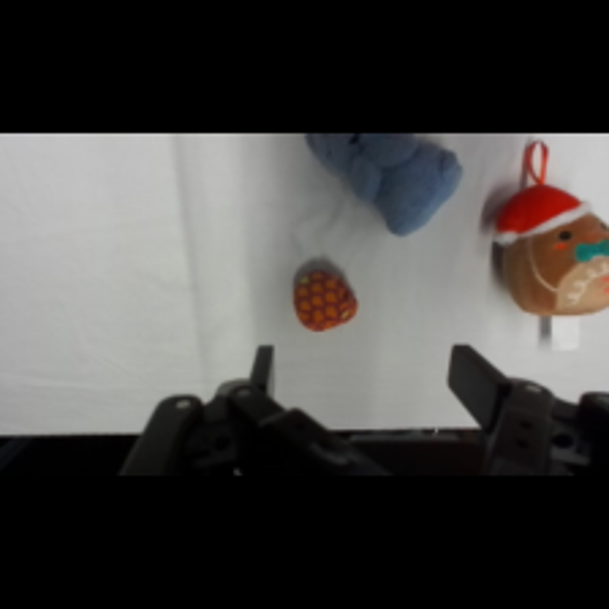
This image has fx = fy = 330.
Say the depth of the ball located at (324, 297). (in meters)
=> 0.340 meters
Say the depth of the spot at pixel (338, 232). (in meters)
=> 0.352 meters
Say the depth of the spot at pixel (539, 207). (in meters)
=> 0.289 meters
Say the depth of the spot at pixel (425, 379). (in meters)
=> 0.415 meters
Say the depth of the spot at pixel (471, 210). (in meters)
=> 0.339 meters
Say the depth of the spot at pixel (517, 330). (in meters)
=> 0.386 meters
